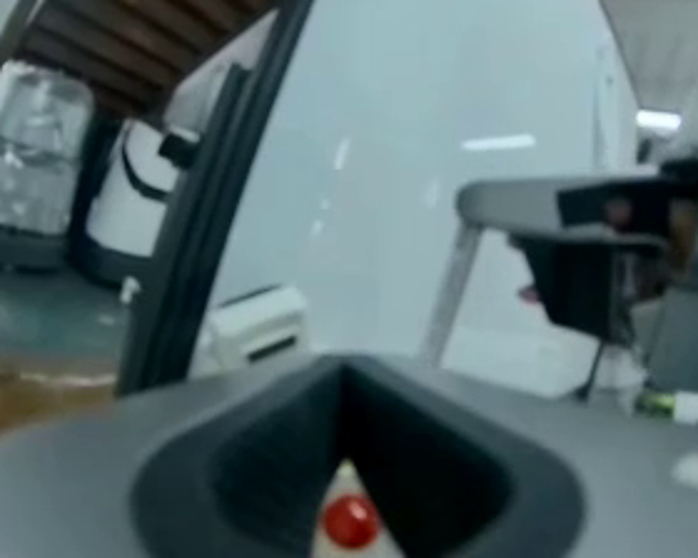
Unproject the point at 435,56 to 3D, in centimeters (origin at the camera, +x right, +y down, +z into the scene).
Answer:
(8.3, -20.4, 30.1)

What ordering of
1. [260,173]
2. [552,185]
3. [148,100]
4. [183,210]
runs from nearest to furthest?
[552,185] < [183,210] < [260,173] < [148,100]

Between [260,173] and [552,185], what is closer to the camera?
[552,185]

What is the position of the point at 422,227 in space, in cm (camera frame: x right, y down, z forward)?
(6.9, -4.6, 34.9)

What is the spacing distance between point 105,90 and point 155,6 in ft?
3.119

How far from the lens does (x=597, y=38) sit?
60.4 centimetres

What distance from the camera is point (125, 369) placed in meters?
0.220

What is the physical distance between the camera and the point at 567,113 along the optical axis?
1.773 ft

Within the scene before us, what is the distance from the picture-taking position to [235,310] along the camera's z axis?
21.6 cm

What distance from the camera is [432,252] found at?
370mm

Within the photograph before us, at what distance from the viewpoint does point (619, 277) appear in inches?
6.56

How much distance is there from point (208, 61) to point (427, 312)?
294.9 centimetres

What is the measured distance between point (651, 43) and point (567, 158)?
264.2cm

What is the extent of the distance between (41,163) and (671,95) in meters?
4.632

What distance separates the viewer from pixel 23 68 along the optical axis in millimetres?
1384

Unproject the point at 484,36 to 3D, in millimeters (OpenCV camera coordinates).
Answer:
(157, -263, 344)

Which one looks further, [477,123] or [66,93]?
[66,93]

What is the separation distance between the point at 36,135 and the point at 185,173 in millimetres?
2166

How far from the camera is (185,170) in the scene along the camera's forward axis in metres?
0.198

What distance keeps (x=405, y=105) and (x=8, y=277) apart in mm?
2217

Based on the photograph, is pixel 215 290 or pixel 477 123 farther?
pixel 477 123

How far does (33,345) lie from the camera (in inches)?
48.90

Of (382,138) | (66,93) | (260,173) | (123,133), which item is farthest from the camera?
(123,133)
